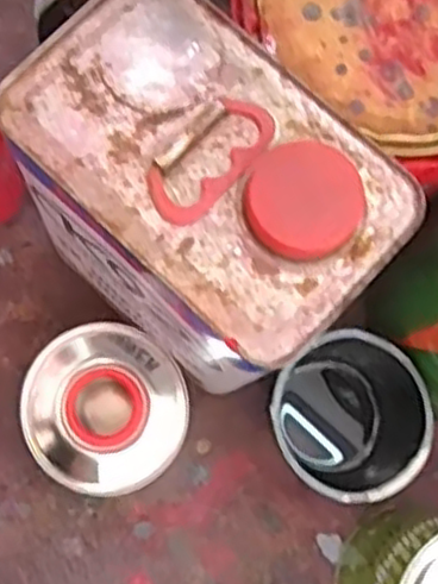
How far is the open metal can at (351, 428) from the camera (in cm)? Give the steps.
Opposite edges: (351, 329), (351, 505)
Real size ≈ 11.1 cm
Size in pixels = 505 - 329 = 176 px
Focal length ≈ 820 px
Depth = focal length · real size / size in pixels = 820 · 11.1 / 176 = 51.7 cm
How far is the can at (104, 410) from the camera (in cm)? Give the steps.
Opposite edges: (104, 322), (104, 498)
Real size ≈ 11.2 cm
Size in pixels = 498 - 322 = 176 px
Depth = focal length · real size / size in pixels = 820 · 11.2 / 176 = 52.2 cm
